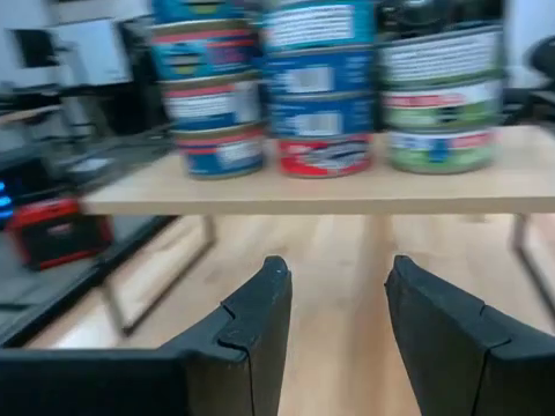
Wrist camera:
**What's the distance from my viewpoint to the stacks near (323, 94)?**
304mm

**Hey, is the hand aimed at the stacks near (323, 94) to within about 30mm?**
no

